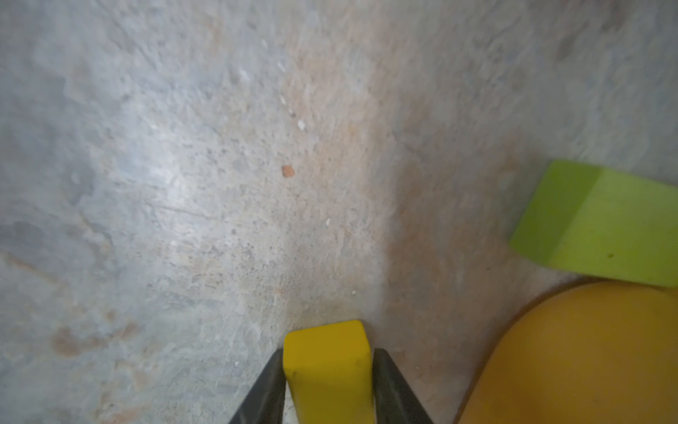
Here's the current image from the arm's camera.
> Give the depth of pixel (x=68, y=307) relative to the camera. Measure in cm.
7.9 centimetres or so.
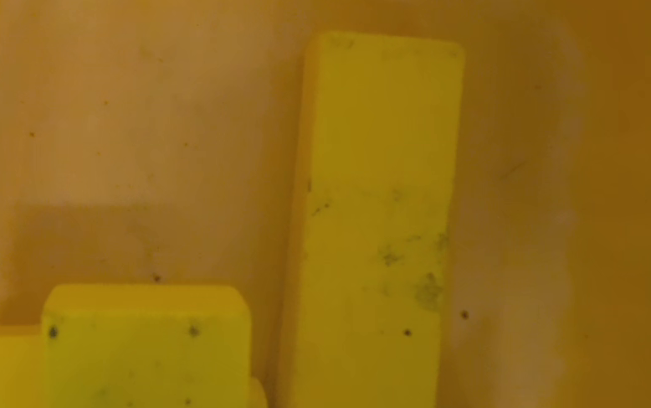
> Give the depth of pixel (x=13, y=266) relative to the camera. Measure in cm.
12.0 centimetres or so.
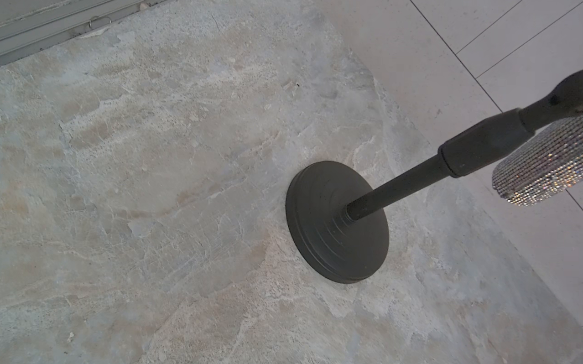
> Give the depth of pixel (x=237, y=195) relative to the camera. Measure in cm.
25.3 centimetres or so.
